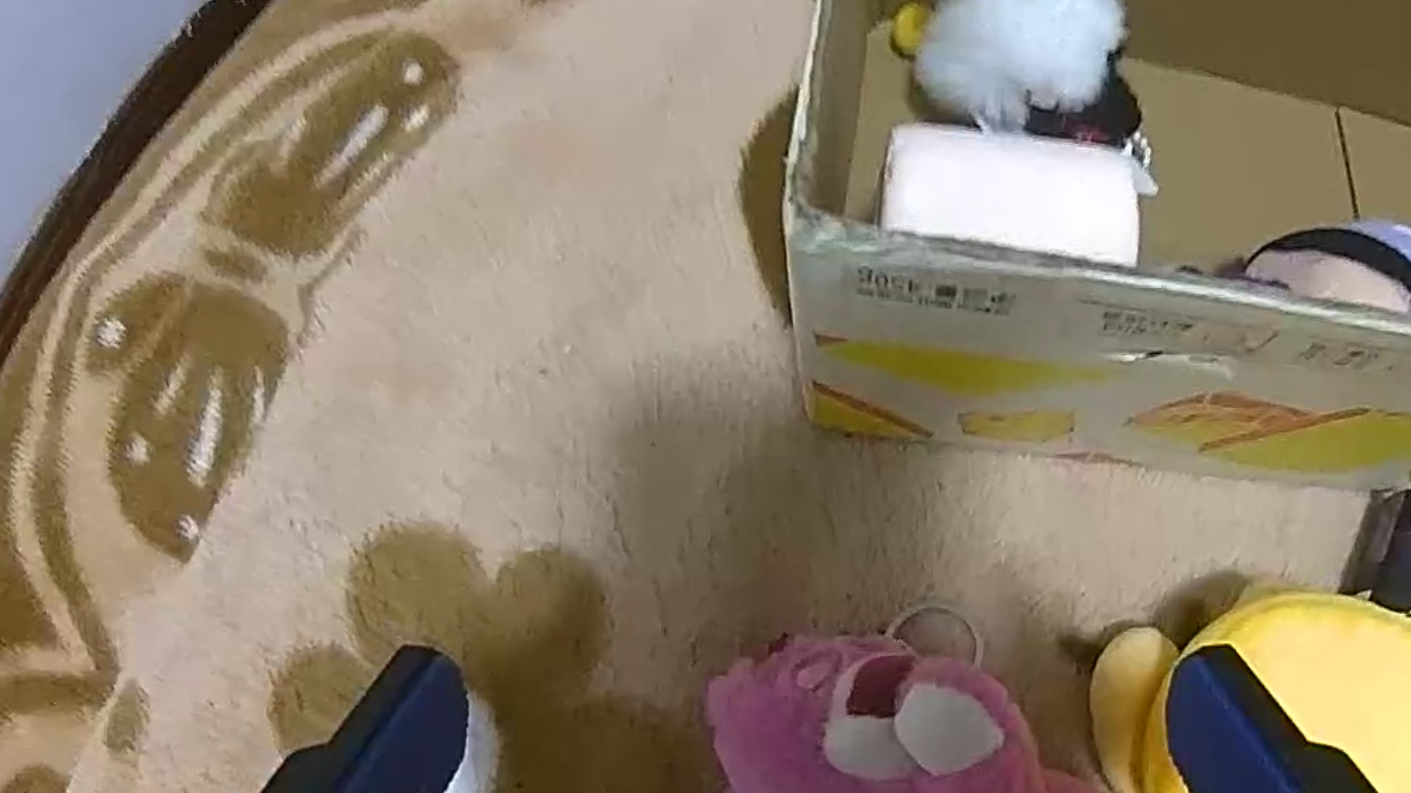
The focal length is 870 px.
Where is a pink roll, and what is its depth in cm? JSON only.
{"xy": [1012, 191], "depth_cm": 15.7}
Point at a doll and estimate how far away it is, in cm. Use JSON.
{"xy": [1367, 271], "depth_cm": 17.6}
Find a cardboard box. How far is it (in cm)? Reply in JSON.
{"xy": [1238, 374], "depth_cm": 15.2}
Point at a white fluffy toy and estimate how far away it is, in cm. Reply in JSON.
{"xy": [1020, 30], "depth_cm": 20.8}
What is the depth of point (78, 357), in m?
0.244
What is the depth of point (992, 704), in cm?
14.9
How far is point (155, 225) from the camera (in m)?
0.268
